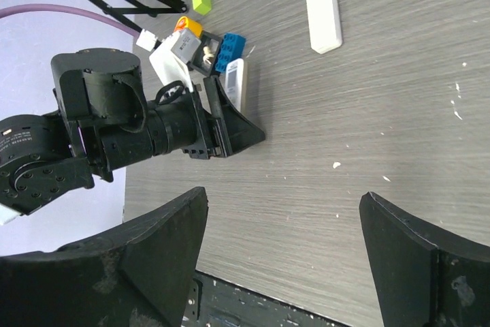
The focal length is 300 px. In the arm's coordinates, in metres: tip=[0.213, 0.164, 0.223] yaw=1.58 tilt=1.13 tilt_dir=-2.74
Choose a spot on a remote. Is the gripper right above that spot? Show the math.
Remote: pixel (235, 78)
Spot straight below the gripper: (412, 197)
Offset right in the image ~ -0.252 m
Offset up in the image ~ 0.186 m
Image right, in the arm's axes = (cos(yaw), sin(yaw)) = (cos(1.58), sin(1.58)) = (-0.009, 1.000)
Image up, in the arm's axes = (-sin(yaw), cos(yaw)) = (-1.000, -0.009)
Move = offset right * image right + offset up * image up = -0.252 * (-0.009, 1.000) + 0.186 * (-1.000, -0.009) = (-0.184, -0.254) m
Target = tip + move = (0.213, 0.164) + (-0.184, -0.254) = (0.029, -0.090) m
Length of the move = sqrt((-0.184)**2 + (-0.254)**2) = 0.314 m
Lined up (within 0.02 m)? 0.314 >= 0.02, so no
